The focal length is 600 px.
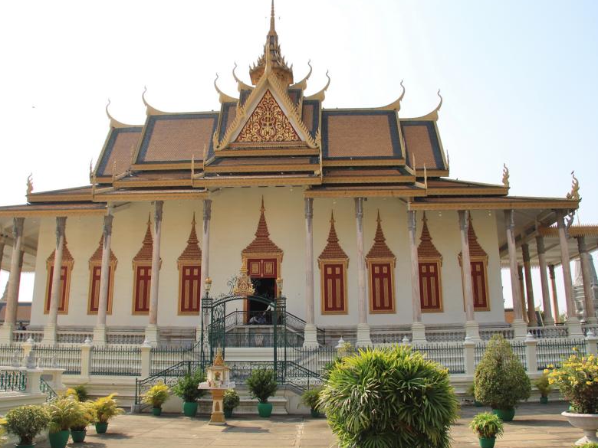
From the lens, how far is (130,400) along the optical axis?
14.8m

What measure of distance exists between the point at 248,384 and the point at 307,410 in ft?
4.96

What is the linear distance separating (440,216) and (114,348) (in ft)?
40.7

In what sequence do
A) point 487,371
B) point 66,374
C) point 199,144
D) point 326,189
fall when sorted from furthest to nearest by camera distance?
point 199,144, point 326,189, point 66,374, point 487,371

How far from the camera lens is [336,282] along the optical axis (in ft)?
70.9

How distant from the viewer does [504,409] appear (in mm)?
11284

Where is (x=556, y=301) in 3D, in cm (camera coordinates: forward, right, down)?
(2974, 1273, 383)

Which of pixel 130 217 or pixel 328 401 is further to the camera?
pixel 130 217

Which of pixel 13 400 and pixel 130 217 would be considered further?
pixel 130 217

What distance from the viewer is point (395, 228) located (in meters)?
22.2

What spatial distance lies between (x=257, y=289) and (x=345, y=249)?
3.58 m

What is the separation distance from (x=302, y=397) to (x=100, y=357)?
604cm

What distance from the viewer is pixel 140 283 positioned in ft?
71.7

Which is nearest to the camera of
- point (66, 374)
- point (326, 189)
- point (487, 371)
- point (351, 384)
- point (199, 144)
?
point (351, 384)

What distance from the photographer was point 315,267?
21.8 metres

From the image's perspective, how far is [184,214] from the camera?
886 inches

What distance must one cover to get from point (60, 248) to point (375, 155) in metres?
12.1

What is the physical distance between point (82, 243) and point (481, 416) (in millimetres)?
17834

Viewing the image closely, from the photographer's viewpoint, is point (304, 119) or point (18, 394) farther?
point (304, 119)

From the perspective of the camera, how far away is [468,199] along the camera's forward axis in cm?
2047

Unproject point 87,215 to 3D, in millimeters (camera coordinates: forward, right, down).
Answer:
(20930, -7434, -298)

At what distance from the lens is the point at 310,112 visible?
25148 mm

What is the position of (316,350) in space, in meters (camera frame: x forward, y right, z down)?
(16.31, 0.47, 3.45)
